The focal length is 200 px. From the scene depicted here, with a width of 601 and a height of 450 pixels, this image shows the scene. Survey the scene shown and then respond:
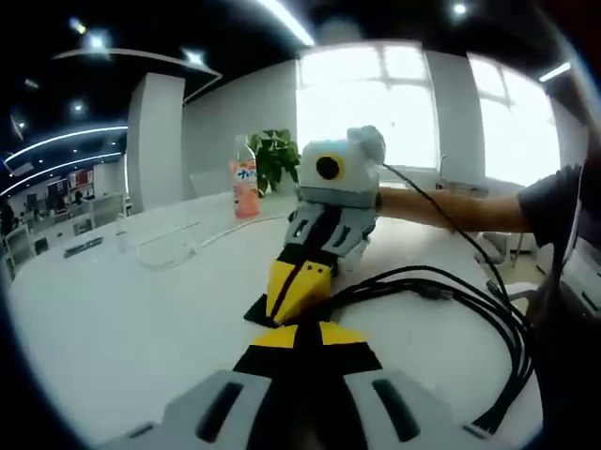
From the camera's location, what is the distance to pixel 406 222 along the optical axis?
401mm

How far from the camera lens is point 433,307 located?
0.141 metres

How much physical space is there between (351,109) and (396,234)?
7.533ft

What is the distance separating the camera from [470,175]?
170.0cm

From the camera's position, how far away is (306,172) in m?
0.190

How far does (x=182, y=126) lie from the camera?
10.042 feet

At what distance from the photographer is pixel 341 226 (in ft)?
0.600

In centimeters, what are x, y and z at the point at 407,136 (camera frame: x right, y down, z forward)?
(116.2, -107.8, 192.8)

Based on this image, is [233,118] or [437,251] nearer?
[437,251]

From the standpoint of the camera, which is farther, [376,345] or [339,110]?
[339,110]

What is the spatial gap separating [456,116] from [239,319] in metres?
2.684

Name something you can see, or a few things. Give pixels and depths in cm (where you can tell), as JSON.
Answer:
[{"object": "coiled black cable", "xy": [477, 310]}, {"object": "white desk", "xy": [113, 319]}, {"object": "black velcro strap", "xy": [260, 310], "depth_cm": 15.3}]

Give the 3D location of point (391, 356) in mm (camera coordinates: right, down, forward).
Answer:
(55, 84, 102)

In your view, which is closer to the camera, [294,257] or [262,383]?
[262,383]

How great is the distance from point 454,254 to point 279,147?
0.795m

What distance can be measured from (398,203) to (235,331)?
0.271m

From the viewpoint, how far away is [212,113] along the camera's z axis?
8.980 feet

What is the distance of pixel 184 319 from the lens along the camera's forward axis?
5.30 inches
